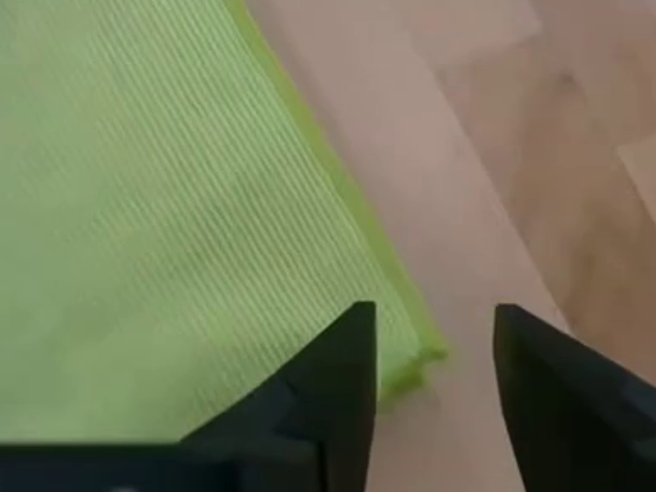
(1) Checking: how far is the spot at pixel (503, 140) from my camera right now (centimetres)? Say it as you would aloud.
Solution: seventeen centimetres
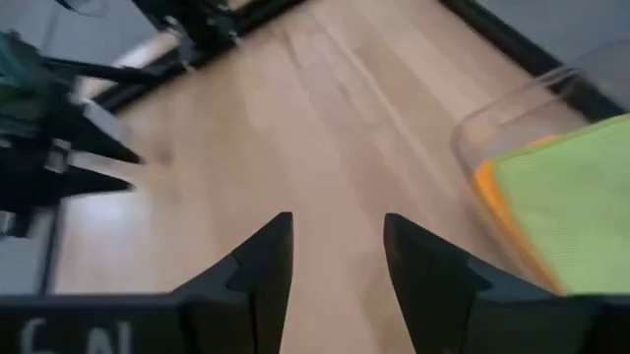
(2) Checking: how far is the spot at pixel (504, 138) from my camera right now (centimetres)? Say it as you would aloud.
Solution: thirty-four centimetres
